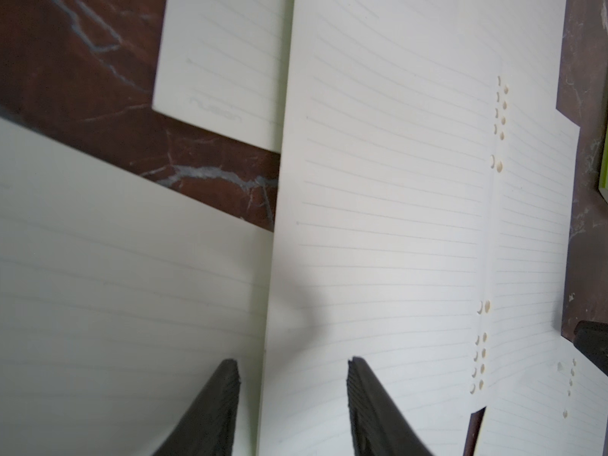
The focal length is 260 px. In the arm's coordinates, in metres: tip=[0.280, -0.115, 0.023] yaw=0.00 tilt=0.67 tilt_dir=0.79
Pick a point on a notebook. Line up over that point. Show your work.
Notebook: at (547, 418)
Where the gripper would land: (281, 358)
Gap right in the image ≈ 0.267 m
Gap up in the image ≈ -0.115 m
Image right, in the arm's axes = (cos(yaw), sin(yaw)) = (cos(0.00), sin(0.00)) = (1.000, 0.000)
Image up, in the arm's axes = (-sin(yaw), cos(yaw)) = (0.000, 1.000)
Move = gap right · image right + gap up · image up = 0.267 · (1.000, 0.000) + (-0.115) · (0.000, 1.000) = (0.267, -0.115) m
Target = tip + move = (0.280, -0.115) + (0.267, -0.115) = (0.547, -0.230) m
Distance to move = √(0.267² + (-0.115)²) = 0.291 m
Lined up before the move (within 0.02 m)? 0.291 ≥ 0.02, so no
